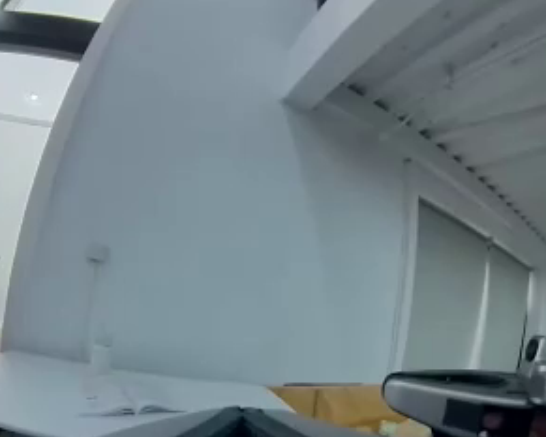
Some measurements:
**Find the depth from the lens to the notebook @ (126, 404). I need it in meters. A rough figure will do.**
0.63

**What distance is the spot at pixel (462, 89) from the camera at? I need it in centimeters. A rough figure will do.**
176

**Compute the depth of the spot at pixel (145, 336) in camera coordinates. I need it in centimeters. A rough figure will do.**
111

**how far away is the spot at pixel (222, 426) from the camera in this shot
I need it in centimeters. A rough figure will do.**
8

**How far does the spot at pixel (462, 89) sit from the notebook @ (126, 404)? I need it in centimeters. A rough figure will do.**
250

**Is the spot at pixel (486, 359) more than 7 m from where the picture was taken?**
Nope.

